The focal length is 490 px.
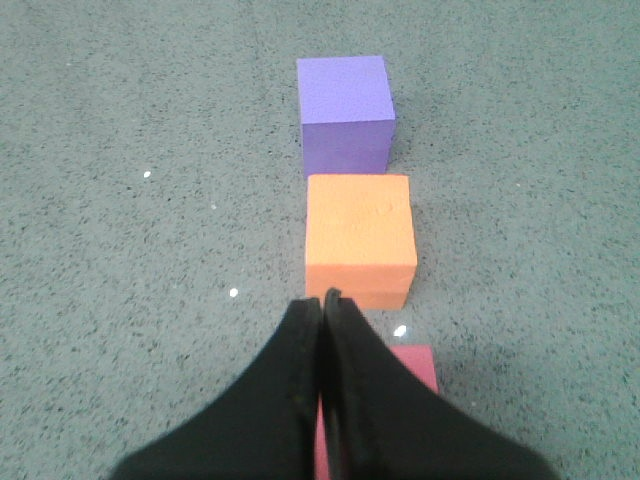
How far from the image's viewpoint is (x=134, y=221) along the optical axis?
1.116 feet

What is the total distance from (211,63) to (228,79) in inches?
0.99

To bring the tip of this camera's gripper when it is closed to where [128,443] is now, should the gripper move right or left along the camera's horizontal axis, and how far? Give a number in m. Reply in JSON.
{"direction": "left", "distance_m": 0.102}

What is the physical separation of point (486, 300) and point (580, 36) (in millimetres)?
288

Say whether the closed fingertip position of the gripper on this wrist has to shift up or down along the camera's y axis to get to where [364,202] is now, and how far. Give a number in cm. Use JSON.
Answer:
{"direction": "up", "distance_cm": 4.3}

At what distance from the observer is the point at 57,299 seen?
309 millimetres

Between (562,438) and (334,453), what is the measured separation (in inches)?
9.01

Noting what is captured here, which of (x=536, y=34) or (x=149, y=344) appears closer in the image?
(x=149, y=344)

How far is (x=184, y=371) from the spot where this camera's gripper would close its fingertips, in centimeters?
19.5

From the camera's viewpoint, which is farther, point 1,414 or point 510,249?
point 510,249

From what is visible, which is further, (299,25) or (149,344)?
(299,25)

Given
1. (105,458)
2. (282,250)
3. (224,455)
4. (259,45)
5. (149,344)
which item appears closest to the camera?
(224,455)

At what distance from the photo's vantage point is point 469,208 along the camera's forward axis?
0.35 m

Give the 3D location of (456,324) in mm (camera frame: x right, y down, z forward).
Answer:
(83, 64, 303)

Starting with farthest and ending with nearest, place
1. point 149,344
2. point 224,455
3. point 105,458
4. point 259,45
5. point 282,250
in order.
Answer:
point 259,45, point 282,250, point 149,344, point 105,458, point 224,455

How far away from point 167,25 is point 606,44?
395 millimetres

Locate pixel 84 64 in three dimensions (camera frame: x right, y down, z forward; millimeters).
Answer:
(-200, -132, 423)

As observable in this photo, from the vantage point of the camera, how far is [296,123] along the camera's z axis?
15.34 inches

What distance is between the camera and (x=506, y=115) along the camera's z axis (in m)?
0.40

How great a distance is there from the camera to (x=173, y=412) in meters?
0.28

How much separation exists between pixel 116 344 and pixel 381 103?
220 millimetres

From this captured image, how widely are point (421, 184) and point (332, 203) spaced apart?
0.360 ft

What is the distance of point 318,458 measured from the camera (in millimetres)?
207

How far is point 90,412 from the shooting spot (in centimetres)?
27.4

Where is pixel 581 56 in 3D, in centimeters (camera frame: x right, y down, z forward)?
(22.9, -14.3, 43.6)

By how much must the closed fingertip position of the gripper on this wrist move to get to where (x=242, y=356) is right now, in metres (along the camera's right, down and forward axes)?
(-0.046, 0.047, 0.175)

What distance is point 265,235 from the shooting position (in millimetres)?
336
